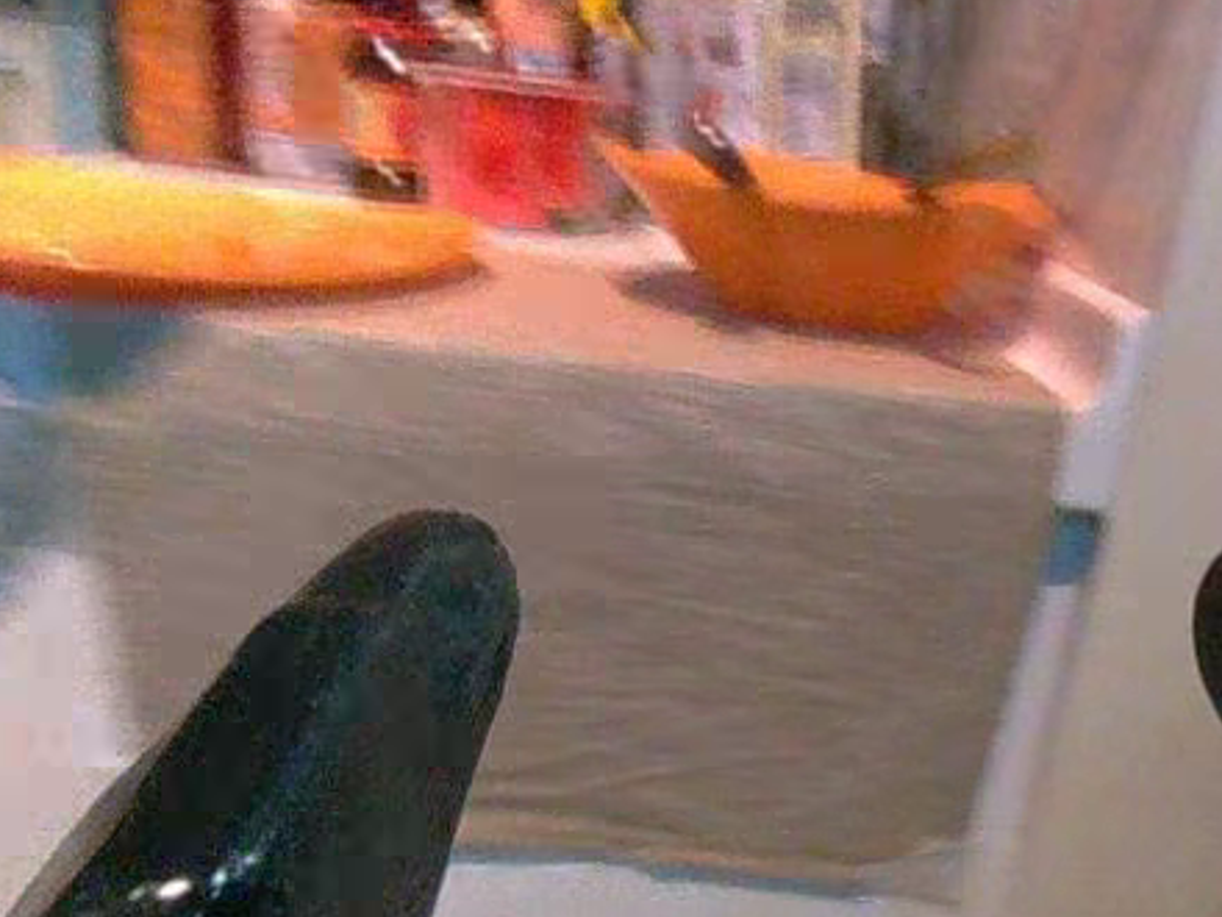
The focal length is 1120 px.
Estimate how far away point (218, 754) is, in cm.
6.3
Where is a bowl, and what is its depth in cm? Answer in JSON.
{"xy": [804, 257], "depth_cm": 41.7}
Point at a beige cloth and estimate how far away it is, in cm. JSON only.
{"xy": [773, 534], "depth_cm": 38.4}
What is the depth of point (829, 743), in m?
0.419
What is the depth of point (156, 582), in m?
0.386
